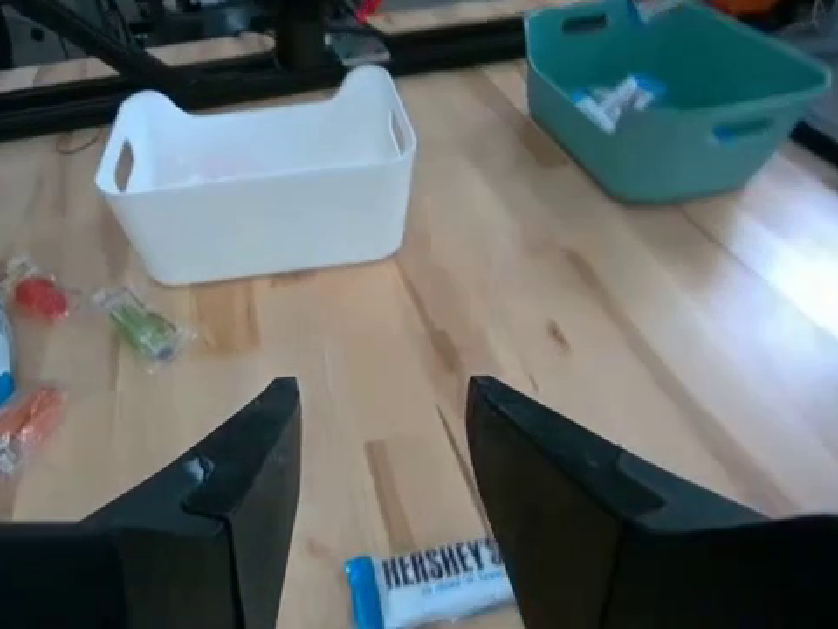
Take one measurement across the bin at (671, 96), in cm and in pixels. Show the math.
True size ≈ 19.9 cm
Edges: (528, 101), (814, 101)
Size in pixels = 814 − 528 = 286 px
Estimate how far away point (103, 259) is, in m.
0.41
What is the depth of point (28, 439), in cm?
29.8
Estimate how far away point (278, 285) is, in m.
0.38
